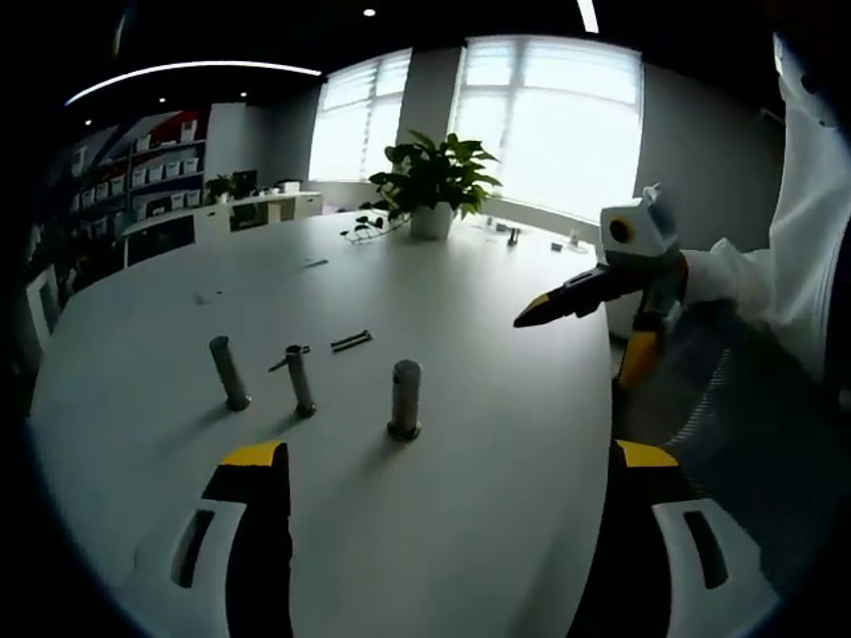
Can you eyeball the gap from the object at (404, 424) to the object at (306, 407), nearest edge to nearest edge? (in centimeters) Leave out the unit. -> 6.4
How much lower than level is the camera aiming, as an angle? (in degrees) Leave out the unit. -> 28
